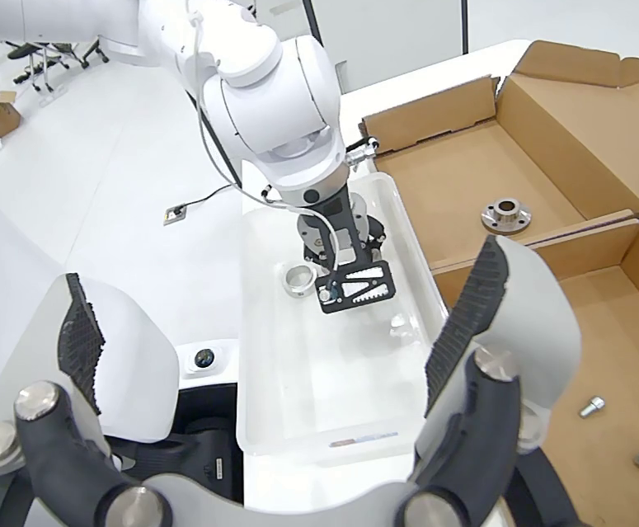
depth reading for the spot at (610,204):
44 cm
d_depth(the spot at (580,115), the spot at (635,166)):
8 cm
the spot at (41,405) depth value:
7 cm
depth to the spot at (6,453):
7 cm
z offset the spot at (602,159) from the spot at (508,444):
38 cm
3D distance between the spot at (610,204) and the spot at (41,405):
53 cm
